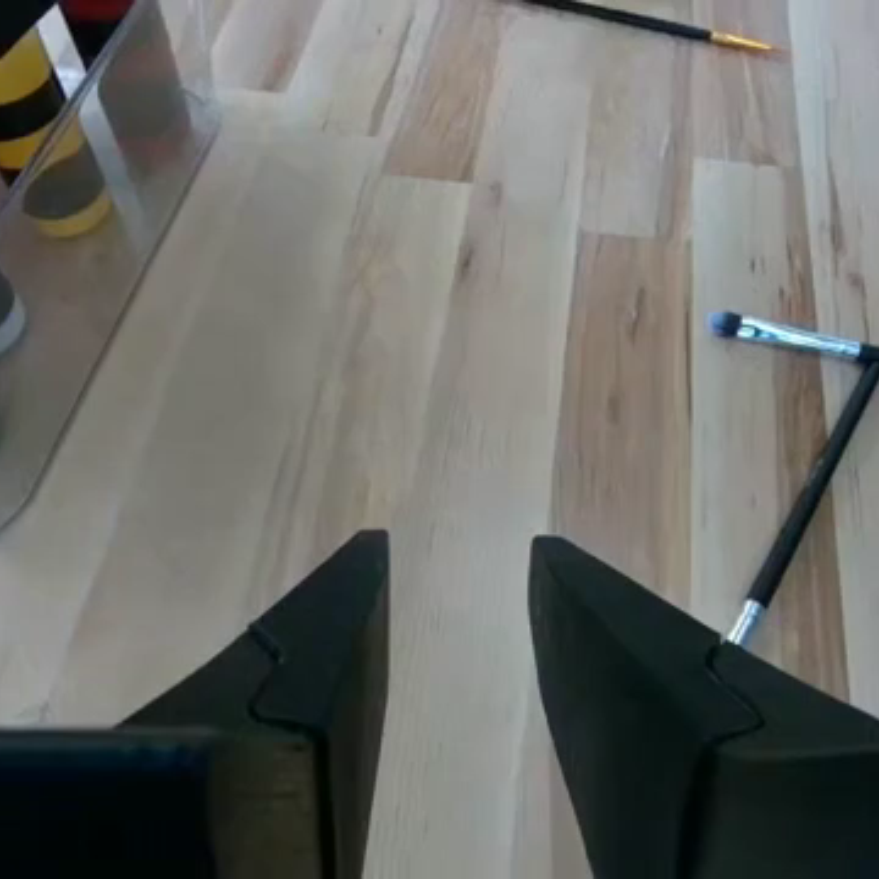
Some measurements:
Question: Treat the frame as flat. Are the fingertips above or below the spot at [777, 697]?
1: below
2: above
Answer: 2

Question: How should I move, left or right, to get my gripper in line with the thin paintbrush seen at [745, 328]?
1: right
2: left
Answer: 1

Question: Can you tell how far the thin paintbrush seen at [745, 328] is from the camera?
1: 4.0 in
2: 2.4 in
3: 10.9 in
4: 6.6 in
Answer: 3

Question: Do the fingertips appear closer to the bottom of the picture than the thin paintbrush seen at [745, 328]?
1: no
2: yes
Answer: 2

